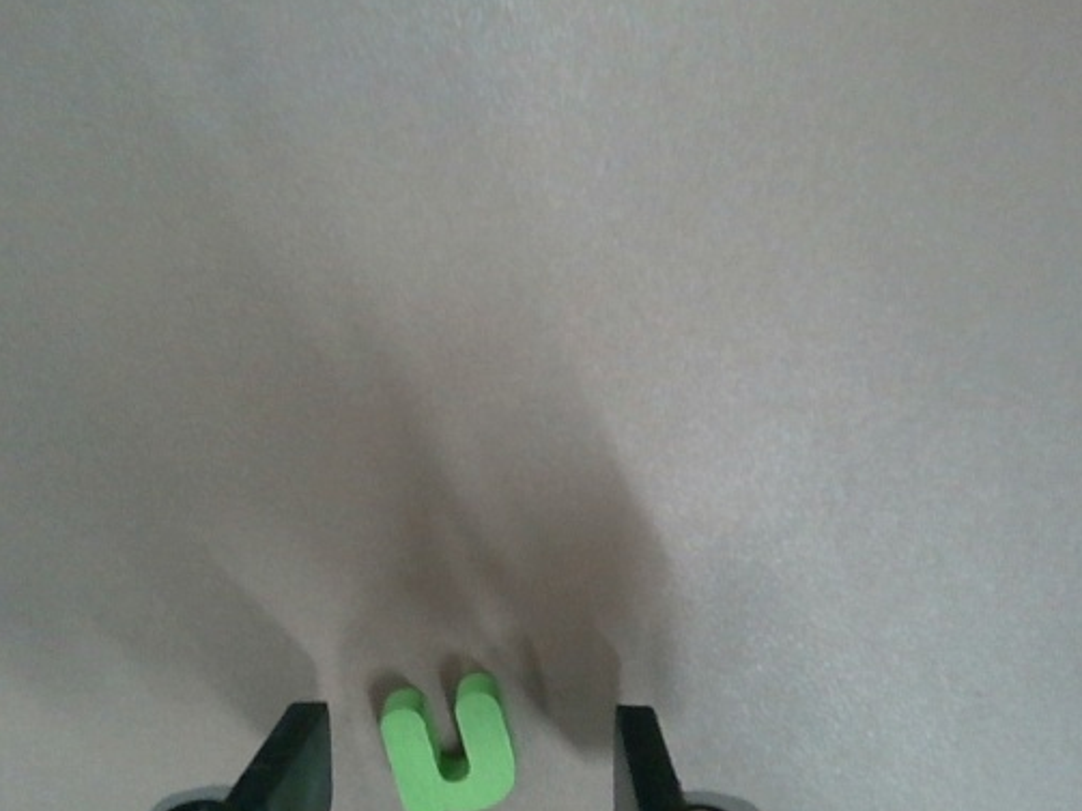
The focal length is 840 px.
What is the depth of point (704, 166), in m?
0.140
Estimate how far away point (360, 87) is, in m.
0.137
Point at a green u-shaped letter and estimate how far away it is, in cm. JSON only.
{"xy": [439, 784], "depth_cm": 15.5}
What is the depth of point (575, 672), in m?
0.159
